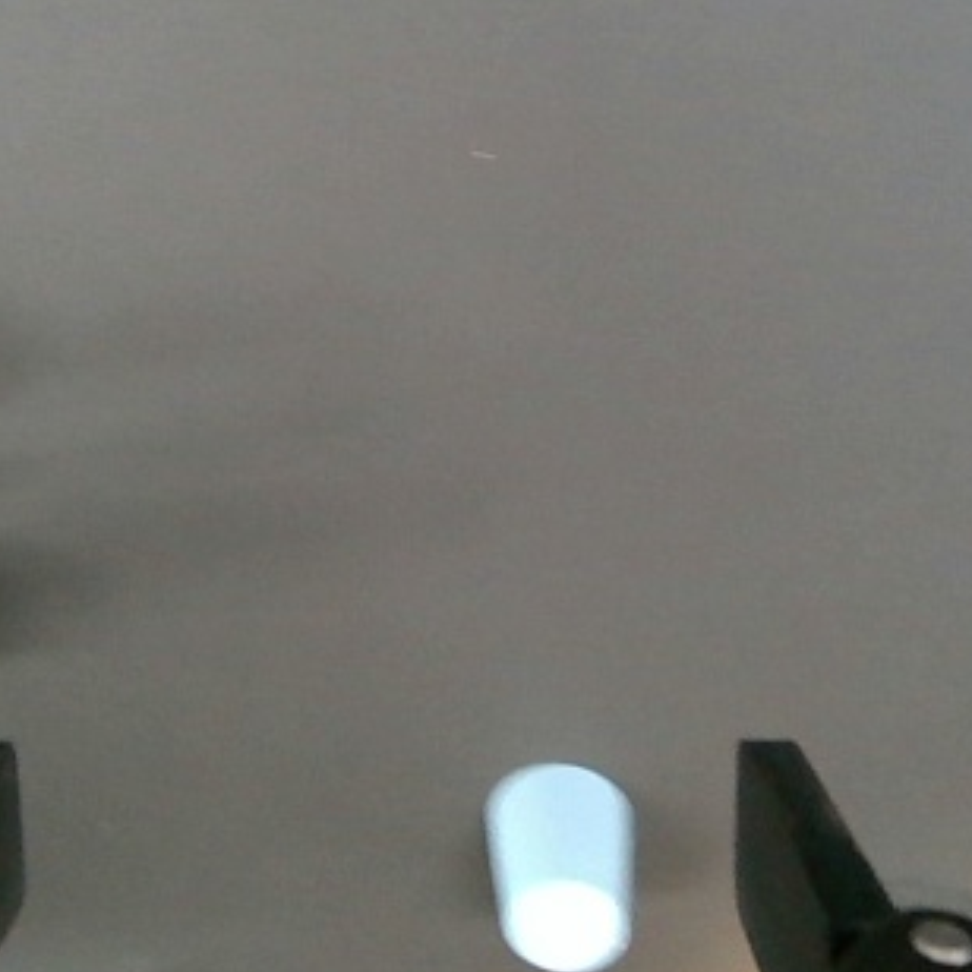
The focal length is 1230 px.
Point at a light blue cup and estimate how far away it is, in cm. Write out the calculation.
Location: (557, 869)
Opposite edges: (490, 871), (632, 871)
Size in the image = 632 - 490 = 142 px
Real size ~ 7.4 cm
Depth = focal length * real size / size in the image = 1230 * 7.4 / 142 = 64.1 cm
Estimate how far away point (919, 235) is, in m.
0.571
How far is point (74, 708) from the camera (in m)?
0.670
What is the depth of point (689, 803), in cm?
68.0
